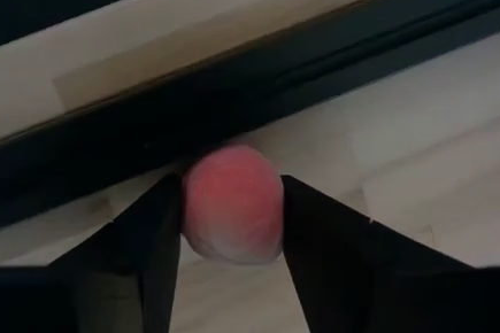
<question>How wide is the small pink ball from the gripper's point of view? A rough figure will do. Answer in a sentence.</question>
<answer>Width-wise, the small pink ball comes in at 23 mm.</answer>
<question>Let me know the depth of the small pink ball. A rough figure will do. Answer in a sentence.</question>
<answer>Along the camera's viewing axis, the small pink ball is 83 mm out.</answer>
